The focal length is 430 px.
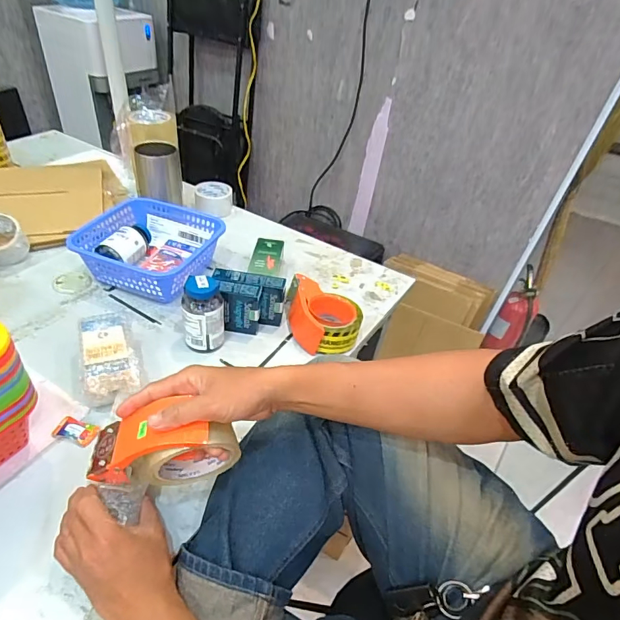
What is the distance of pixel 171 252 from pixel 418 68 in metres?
0.984

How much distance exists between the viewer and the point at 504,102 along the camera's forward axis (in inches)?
52.26

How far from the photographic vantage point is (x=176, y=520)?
17.89 inches

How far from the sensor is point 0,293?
0.730 metres

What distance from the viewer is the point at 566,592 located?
11.41 inches

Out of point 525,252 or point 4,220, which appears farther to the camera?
point 525,252

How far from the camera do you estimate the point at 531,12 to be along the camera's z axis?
1238 millimetres

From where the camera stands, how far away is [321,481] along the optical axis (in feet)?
1.493

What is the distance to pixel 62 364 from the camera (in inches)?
24.01

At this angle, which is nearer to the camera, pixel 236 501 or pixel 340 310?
pixel 236 501

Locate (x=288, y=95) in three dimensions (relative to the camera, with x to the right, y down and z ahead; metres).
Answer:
(-0.091, -0.727, 1.624)

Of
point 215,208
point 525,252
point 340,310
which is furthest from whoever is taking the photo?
point 525,252

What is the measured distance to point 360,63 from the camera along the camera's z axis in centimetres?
145.8

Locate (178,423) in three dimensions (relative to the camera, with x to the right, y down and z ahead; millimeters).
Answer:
(-126, 109, 384)

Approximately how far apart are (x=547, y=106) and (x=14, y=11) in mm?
1788

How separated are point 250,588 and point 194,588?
57 millimetres

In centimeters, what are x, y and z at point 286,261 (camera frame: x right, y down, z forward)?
(-5.7, -9.5, 93.2)

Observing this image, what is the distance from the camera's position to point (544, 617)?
29.3 centimetres

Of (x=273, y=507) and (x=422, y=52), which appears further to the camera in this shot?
(x=422, y=52)

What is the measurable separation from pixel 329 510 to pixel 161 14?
73.03 inches

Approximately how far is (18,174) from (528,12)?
1305mm

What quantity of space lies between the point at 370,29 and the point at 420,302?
823 millimetres

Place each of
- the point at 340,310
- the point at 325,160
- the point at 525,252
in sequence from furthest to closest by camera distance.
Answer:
the point at 325,160 > the point at 525,252 > the point at 340,310
